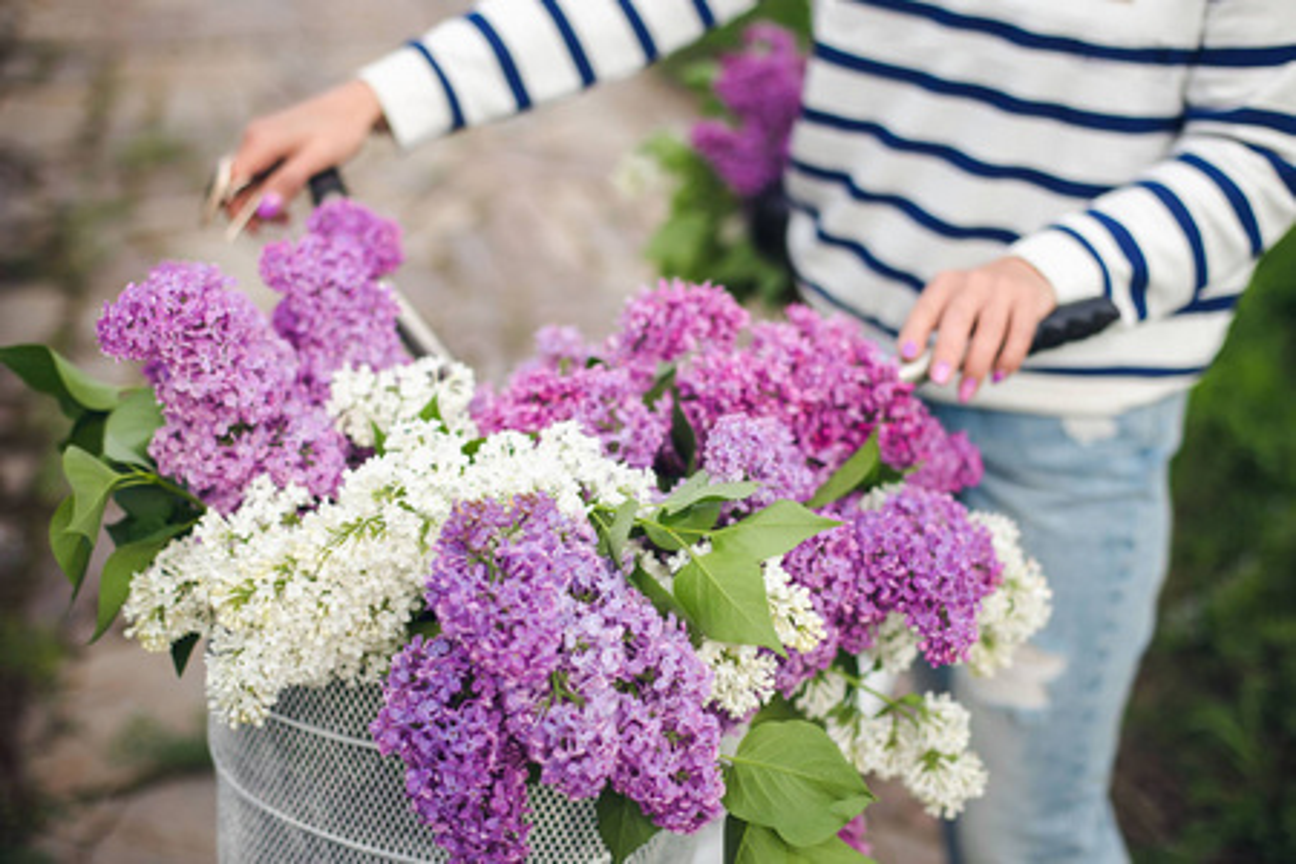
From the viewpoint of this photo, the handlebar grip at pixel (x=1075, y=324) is 127.3 centimeters away.
